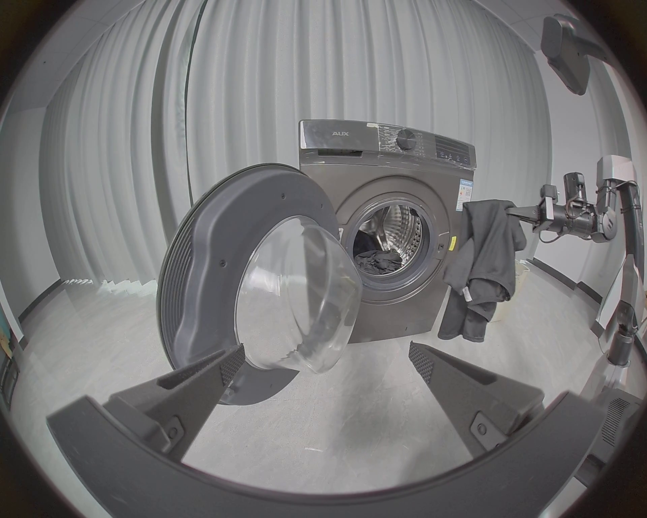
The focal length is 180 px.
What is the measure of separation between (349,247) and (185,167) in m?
1.04

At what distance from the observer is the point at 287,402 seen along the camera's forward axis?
49.8cm

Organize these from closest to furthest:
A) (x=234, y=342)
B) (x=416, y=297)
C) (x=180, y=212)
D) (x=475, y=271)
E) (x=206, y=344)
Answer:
(x=206, y=344) < (x=234, y=342) < (x=475, y=271) < (x=416, y=297) < (x=180, y=212)

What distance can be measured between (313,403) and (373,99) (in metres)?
1.47

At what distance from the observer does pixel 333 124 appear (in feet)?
1.28

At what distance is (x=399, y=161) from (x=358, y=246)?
1.531ft

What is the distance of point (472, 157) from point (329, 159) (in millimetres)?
486

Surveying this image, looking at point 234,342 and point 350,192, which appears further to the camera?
point 350,192

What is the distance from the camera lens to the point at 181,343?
0.460 feet

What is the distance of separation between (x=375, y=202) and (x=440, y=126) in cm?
101.0

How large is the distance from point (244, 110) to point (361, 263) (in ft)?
3.35

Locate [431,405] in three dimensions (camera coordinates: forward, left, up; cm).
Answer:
(44.2, -38.4, -52.0)

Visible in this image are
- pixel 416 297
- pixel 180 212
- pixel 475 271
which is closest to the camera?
pixel 475 271

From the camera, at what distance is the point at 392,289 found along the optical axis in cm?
61.7

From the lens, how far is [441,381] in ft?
0.20

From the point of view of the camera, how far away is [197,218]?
0.15 meters

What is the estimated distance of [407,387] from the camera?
526 millimetres

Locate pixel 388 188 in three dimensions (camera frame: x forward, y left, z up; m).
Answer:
(0.476, -0.189, 0.206)

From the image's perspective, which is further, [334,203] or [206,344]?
[334,203]

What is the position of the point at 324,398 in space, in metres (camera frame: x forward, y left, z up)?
(0.515, -0.003, -0.489)

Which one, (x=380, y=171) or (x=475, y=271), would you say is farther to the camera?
(x=380, y=171)

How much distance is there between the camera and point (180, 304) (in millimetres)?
143

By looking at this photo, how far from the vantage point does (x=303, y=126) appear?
0.39m
